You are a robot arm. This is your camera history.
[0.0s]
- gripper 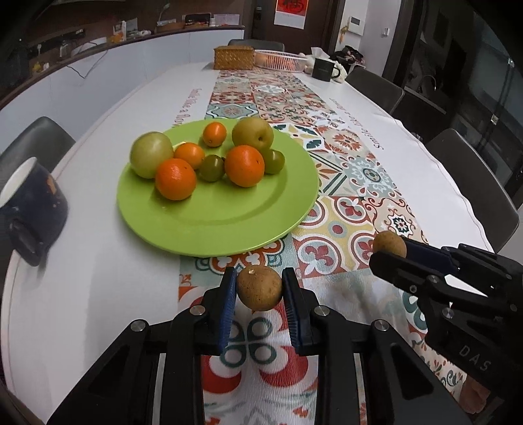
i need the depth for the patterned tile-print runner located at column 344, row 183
23.6 centimeters
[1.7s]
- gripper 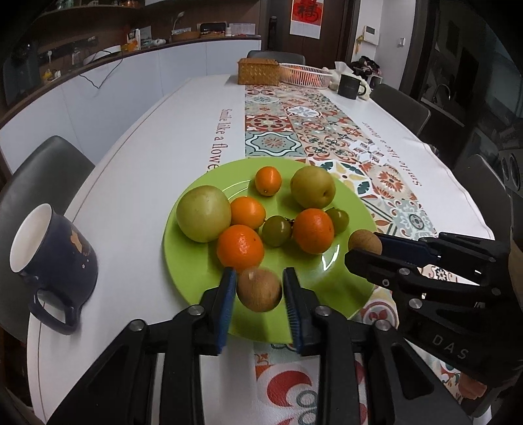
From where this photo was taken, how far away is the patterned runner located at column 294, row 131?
36.7 centimeters
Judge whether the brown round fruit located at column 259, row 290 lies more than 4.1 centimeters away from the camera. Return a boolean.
true
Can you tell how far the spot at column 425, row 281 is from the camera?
7.0 centimeters
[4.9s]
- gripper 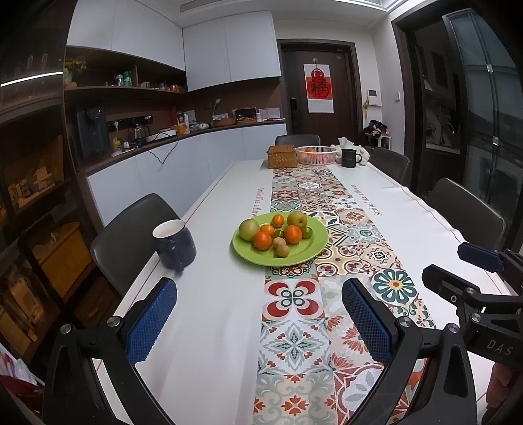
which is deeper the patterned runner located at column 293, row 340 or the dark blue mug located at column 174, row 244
the dark blue mug
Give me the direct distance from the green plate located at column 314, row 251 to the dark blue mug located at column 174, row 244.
28.0 centimeters
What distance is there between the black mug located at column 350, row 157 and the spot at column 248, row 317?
97.6 centimeters
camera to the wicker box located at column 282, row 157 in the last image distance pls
103.0 centimeters
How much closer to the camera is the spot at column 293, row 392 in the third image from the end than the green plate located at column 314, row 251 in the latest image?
29.2 centimeters
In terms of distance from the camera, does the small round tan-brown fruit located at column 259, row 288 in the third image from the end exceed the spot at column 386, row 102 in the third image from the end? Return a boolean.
false
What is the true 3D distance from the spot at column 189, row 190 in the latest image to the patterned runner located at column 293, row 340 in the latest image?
163.2 centimeters
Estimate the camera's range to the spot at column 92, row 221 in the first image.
16.6 centimeters
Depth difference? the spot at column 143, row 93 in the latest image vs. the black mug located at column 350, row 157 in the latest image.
34.0 centimeters
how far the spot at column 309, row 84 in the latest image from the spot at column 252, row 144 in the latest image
111.8 centimeters
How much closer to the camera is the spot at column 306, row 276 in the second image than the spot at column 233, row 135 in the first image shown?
4.2 centimeters
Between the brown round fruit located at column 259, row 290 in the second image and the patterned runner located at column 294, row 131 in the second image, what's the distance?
34.9 centimeters
